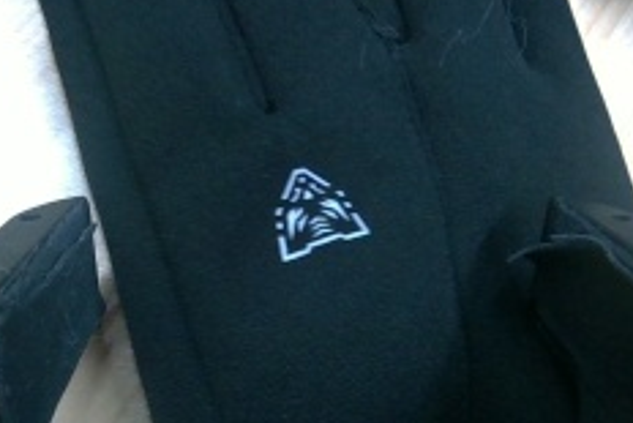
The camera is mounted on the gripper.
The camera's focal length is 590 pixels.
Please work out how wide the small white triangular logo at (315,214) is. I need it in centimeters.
1.2 centimeters
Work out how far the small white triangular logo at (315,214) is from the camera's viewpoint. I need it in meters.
0.097 meters
